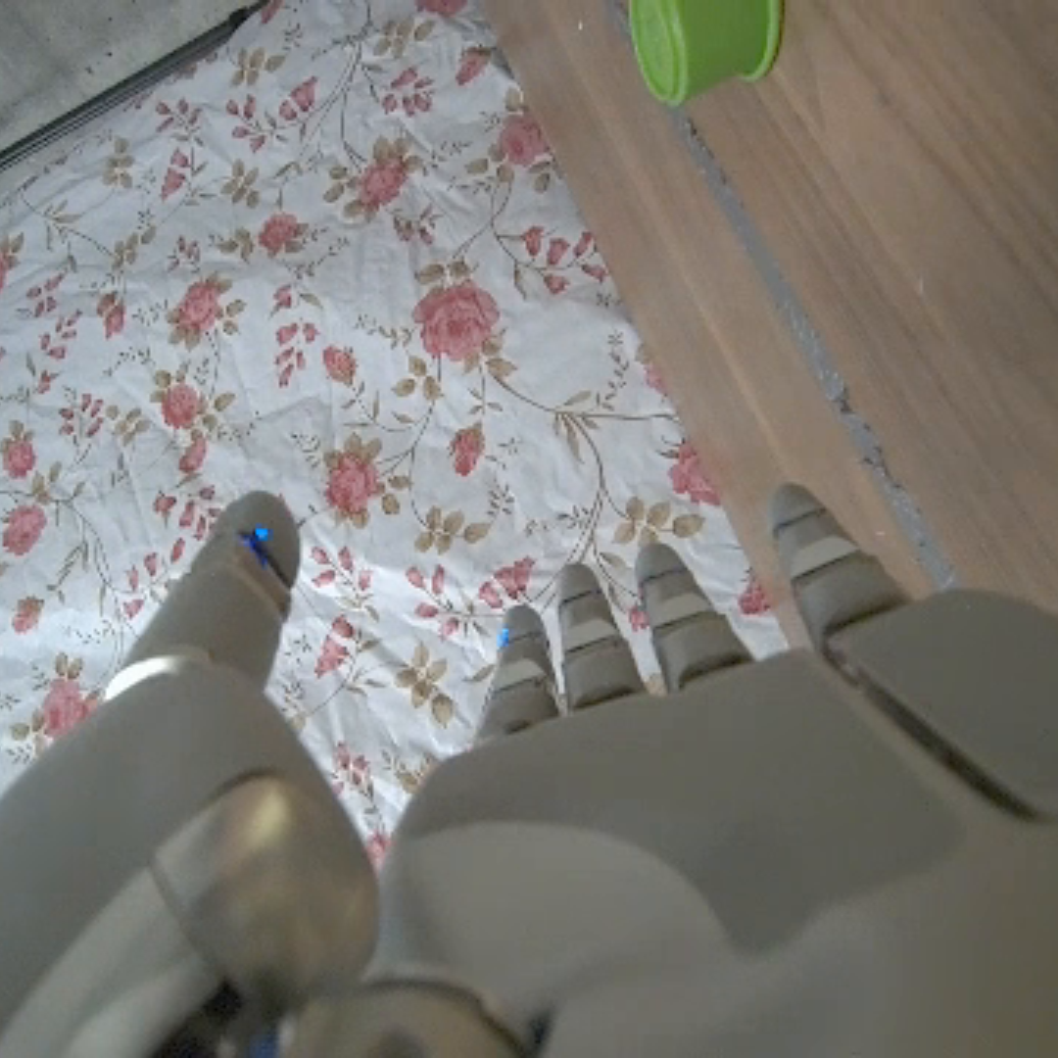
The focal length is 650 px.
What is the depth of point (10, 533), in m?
0.737
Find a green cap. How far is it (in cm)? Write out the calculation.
Location: (700, 45)
Edges: (636, 54), (777, 54)
Size in the image = 777 − 636 = 141 px
True size ≈ 4.7 cm
Distance = focal length × true size / size in the image = 650 × 4.7 / 141 = 21.7 cm
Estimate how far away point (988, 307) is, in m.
0.175
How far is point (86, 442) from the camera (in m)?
0.737
